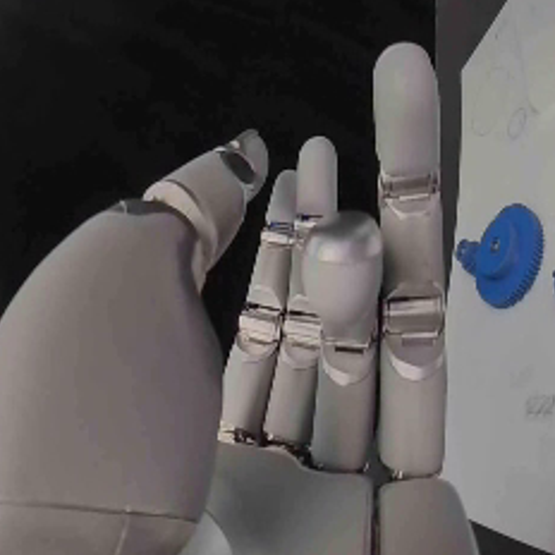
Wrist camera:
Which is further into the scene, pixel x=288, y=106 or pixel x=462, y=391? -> Pixel x=288, y=106
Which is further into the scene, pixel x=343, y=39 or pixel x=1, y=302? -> Pixel x=343, y=39
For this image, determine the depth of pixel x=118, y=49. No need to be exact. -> Around 65 centimetres
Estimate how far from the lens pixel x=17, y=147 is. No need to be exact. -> Around 58 centimetres
